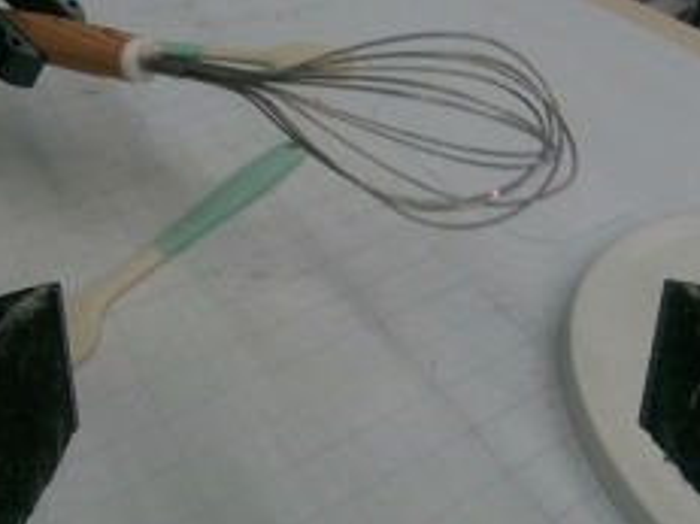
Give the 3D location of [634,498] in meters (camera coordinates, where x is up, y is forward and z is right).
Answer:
(-0.075, 0.214, 0.089)

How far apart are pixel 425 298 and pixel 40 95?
26.6 cm

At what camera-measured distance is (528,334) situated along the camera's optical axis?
27.2 cm

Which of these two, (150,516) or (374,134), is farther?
(374,134)

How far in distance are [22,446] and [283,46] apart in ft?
1.252

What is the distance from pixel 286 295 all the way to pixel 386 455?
0.084 metres

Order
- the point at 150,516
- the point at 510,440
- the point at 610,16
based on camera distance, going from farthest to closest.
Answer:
1. the point at 610,16
2. the point at 510,440
3. the point at 150,516

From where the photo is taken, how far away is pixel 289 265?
29.3 cm

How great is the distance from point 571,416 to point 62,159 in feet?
0.902

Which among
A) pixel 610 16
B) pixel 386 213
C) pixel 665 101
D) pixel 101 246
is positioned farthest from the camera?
pixel 610 16

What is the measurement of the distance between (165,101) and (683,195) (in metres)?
0.283

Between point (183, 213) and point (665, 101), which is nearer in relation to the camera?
point (183, 213)

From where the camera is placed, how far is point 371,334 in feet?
0.876

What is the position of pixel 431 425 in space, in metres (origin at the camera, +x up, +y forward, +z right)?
(-0.059, 0.238, 0.029)

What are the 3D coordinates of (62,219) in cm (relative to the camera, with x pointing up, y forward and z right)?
(2.1, 30.6, -13.9)

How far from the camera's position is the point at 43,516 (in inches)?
7.98

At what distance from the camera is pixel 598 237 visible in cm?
31.7

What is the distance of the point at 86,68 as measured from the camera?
0.799 ft

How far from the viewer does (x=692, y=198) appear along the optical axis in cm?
34.2

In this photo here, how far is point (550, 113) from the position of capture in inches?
15.46

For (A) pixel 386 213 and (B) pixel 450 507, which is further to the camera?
(A) pixel 386 213

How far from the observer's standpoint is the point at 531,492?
0.730 feet

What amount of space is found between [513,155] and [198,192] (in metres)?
0.167
